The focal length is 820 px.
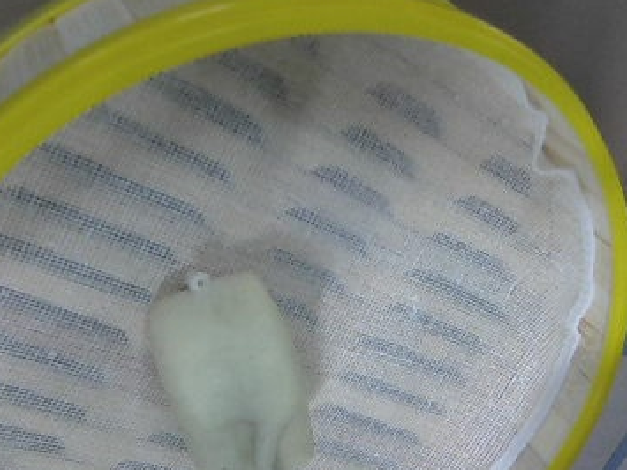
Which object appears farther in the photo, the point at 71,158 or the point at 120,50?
the point at 71,158

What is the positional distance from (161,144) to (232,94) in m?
0.023

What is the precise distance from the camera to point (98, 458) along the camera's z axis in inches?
10.00

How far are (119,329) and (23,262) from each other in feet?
0.114

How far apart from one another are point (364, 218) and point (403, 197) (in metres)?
0.014

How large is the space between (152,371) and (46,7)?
0.109 meters

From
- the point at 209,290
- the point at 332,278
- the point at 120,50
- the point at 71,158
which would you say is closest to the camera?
the point at 120,50

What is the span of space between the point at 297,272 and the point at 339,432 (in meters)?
0.066

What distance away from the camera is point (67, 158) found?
21.2 centimetres

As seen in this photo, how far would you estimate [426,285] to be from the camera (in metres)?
0.270

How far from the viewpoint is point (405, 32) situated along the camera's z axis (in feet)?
0.613

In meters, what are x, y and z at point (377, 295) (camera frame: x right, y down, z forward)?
(0.021, 0.020, 0.267)

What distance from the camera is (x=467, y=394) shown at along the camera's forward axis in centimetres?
29.0

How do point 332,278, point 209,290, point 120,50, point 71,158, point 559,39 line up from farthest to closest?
1. point 559,39
2. point 332,278
3. point 209,290
4. point 71,158
5. point 120,50

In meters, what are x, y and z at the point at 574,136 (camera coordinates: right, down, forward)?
(0.074, -0.028, 0.230)

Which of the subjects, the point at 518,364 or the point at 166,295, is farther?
the point at 518,364

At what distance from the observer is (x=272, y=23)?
173mm

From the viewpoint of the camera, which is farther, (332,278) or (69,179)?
(332,278)

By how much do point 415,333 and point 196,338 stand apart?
7.9 cm

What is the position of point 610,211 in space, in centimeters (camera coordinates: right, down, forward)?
(9.0, -0.7, 24.6)

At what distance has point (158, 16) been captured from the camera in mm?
167

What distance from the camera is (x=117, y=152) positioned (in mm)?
216

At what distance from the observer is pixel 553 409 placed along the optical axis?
0.282 meters
